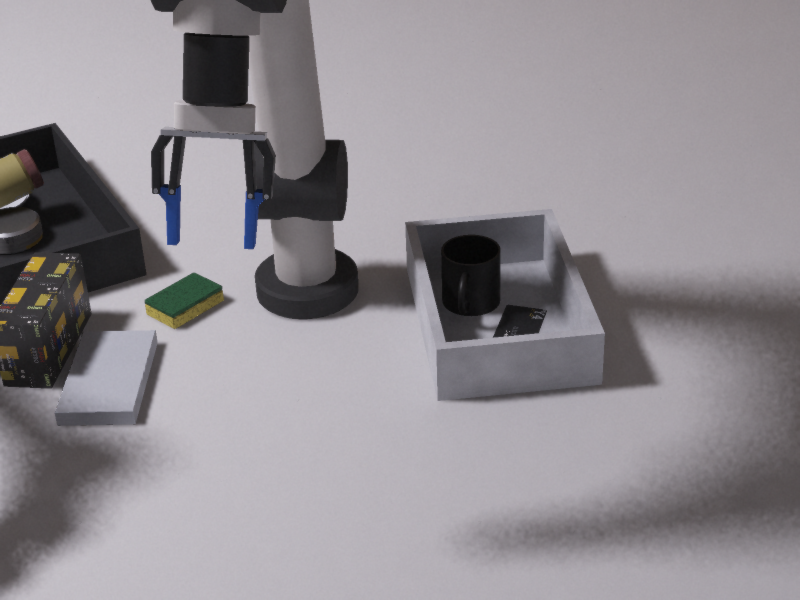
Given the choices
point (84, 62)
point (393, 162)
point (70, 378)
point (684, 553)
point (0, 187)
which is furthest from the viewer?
point (84, 62)

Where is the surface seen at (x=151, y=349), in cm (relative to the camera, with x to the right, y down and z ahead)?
(-31.1, 6.2, 176.6)

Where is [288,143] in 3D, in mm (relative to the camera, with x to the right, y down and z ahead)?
(-135, -189, 1707)

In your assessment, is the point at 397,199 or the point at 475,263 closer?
the point at 475,263

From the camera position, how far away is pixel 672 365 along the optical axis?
5.667 feet

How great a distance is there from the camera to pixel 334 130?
2.297 meters

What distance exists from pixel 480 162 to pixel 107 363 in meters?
0.723

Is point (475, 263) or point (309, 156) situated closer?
point (309, 156)

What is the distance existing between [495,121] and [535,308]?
55.8 cm

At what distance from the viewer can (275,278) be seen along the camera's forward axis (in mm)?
1860

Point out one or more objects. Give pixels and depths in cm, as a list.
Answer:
- box (42, 320): 169.1 cm
- sponge (184, 300): 184.3 cm

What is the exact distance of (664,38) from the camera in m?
2.564

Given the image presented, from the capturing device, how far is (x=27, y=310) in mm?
1707

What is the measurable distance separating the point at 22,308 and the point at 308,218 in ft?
1.207

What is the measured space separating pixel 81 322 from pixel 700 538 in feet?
2.748

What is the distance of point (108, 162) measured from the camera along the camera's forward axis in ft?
7.316

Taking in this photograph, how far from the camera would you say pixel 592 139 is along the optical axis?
7.346 ft

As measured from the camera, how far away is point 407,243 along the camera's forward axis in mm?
1888
